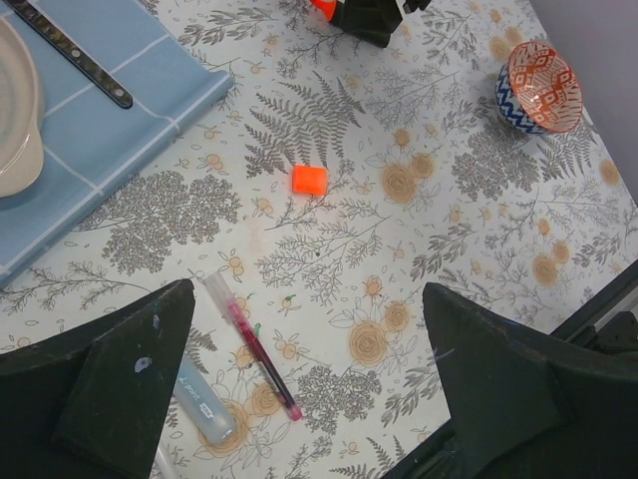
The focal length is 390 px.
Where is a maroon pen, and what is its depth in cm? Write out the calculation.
Location: (250, 345)
Edge pixels: (209, 275), (297, 419)
Apparent size = sqrt((297 - 209)**2 + (419 - 275)**2) = 169 px
Real size ~ 14.1 cm
Distance = focal length * real size / apparent size = 390 * 14.1 / 169 = 32.5 cm
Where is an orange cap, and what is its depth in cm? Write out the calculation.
Location: (310, 181)
Edge pixels: (291, 178), (327, 182)
Apparent size = sqrt((327 - 291)**2 + (182 - 178)**2) = 36 px
Real size ~ 3.5 cm
Distance = focal length * real size / apparent size = 390 * 3.5 / 36 = 37.9 cm
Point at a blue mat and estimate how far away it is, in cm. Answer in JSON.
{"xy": [120, 110], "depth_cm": 33.0}
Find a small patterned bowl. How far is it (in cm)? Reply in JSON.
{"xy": [538, 88], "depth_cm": 50.6}
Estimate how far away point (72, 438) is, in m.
0.075
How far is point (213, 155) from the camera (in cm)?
35.5
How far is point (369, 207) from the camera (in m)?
0.402
